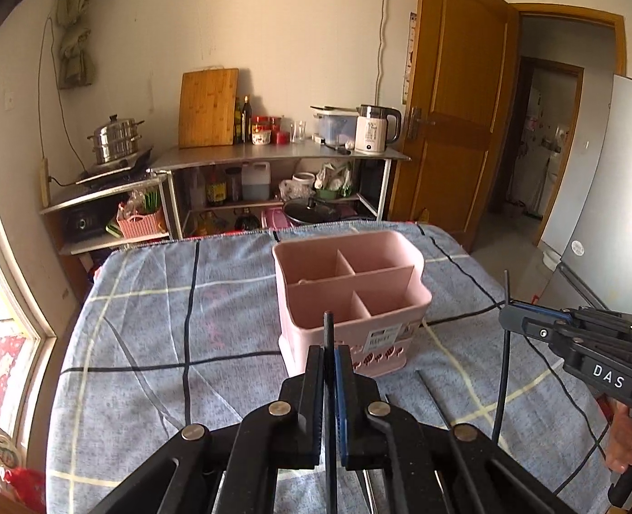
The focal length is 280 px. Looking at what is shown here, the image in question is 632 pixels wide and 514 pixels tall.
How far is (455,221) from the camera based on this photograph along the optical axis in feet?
5.676

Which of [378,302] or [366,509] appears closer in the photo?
[366,509]

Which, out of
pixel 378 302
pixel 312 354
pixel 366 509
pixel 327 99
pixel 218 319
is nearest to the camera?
pixel 312 354

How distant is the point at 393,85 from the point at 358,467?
1868 mm

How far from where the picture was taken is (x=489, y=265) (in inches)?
73.82

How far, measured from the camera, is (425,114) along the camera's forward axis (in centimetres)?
125.8

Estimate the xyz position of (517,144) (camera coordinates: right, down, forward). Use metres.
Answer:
(2.292, -1.372, 2.439)

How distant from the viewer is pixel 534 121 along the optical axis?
2369 millimetres

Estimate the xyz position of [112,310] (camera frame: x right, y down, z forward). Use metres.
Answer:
(-0.335, 0.078, 0.362)

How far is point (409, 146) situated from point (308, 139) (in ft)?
1.873

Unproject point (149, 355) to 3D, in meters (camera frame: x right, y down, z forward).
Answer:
(-0.220, 0.122, 0.304)

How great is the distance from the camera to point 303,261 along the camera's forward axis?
0.973 ft

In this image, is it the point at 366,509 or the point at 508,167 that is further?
the point at 508,167

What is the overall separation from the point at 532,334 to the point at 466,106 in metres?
1.620

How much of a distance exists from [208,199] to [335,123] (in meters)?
0.784

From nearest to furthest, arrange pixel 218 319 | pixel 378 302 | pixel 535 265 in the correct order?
pixel 378 302 → pixel 218 319 → pixel 535 265

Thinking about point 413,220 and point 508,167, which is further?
point 508,167

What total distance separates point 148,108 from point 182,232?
77.7 centimetres

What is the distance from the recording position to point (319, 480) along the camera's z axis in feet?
0.651

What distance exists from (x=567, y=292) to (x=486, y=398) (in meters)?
0.805

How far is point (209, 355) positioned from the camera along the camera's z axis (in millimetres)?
317

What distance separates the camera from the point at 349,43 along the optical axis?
1.269 m

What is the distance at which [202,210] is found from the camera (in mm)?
1447
